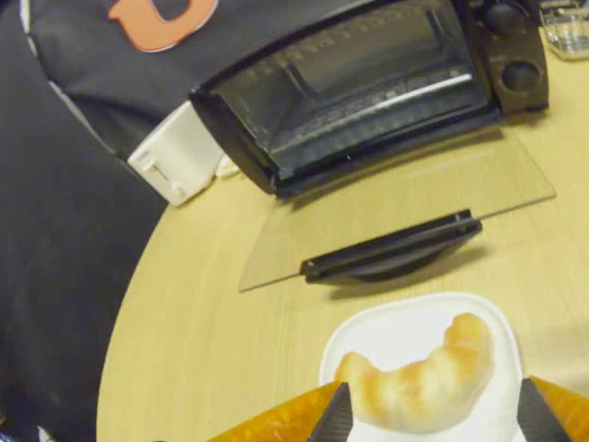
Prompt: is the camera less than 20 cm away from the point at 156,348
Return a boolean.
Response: false

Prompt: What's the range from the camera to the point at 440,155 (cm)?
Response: I'd say 33.8 cm.

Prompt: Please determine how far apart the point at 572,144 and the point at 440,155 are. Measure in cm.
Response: I'd say 13.9 cm.

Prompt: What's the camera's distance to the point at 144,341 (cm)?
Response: Approximately 45.4 cm.

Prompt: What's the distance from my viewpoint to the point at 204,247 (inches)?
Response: Roughly 19.8 in.

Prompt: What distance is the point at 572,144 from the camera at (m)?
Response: 0.241 m.

